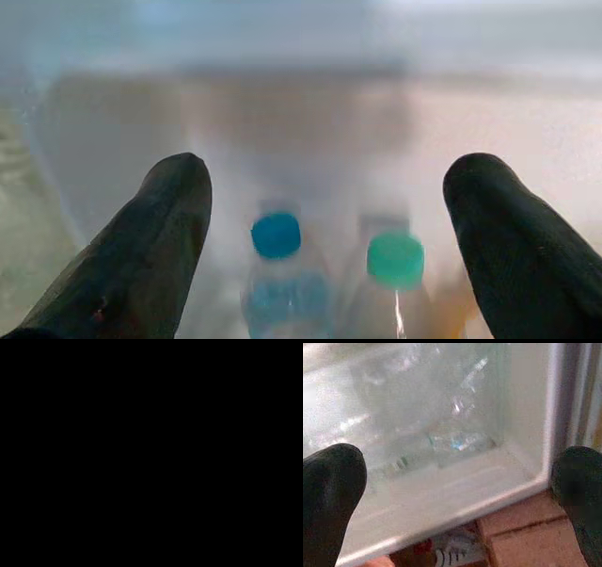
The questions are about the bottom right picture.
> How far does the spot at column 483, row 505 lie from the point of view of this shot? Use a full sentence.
The spot at column 483, row 505 sits 0.445 m from the camera.
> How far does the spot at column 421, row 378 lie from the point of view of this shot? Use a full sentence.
The spot at column 421, row 378 sits 0.382 m from the camera.
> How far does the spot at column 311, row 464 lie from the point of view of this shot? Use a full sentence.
The spot at column 311, row 464 sits 0.076 m from the camera.
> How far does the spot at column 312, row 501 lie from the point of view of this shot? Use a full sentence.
The spot at column 312, row 501 sits 0.068 m from the camera.
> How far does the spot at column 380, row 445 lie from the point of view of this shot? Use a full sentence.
The spot at column 380, row 445 sits 0.441 m from the camera.
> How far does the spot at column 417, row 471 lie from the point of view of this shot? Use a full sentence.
The spot at column 417, row 471 sits 0.490 m from the camera.
